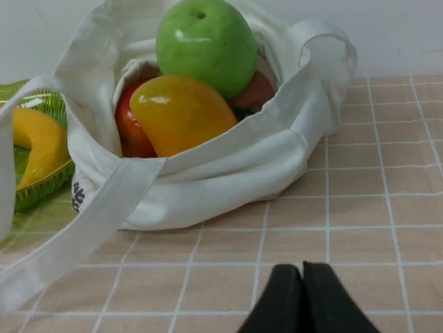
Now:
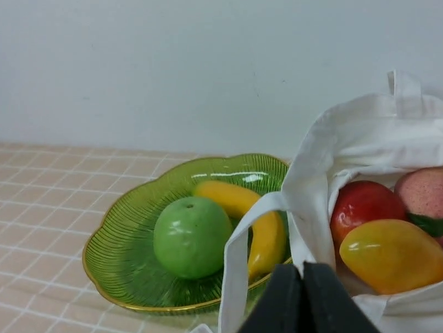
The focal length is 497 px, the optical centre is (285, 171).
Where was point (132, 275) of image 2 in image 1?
out of view
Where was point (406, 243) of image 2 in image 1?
[188, 105]
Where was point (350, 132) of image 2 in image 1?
[137, 25]
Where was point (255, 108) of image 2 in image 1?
[40, 30]
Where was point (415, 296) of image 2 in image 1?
[197, 153]
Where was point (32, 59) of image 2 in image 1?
out of view
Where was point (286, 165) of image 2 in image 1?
hidden
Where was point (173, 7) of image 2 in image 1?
out of view
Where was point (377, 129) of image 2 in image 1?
hidden
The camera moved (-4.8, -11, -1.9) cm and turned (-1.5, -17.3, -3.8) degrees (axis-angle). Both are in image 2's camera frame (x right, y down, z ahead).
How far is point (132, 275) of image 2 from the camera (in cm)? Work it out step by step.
In image 1: out of view, so can't triangulate
Estimated depth ~ 53.8 cm
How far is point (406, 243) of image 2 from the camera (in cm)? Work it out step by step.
In image 1: (188, 105)
Lens distortion: small
Without the rotation = (188, 105) rotated by (1.5, 17.3, 3.8) degrees = (344, 91)
Shift in y = 91 - 243 = -152 px
Pixels from centre = 91 - 171 = -80 px
Depth = (focal length * move down - pixels from centre * move ahead) / shift = (497 * (-11) - (-80) * (-1.9)) / (-152) = (-5467 - 152) / (-152) = -5619 / (-152) = 37.0 cm
